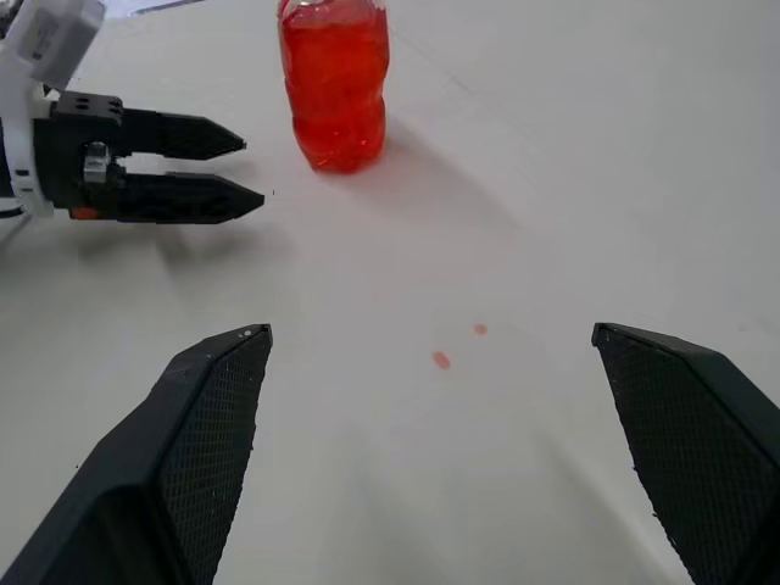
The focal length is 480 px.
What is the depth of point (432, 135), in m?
0.376
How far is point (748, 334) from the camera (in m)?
0.248
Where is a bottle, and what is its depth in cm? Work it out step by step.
Position in the image: (333, 87)
Edge pixels: (285, 87), (383, 87)
Apparent size = 383 - 285 = 98 px
Physical size ≈ 6.1 cm
Depth = focal length × physical size / apparent size = 480 × 6.1 / 98 = 29.9 cm
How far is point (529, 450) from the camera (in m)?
0.210
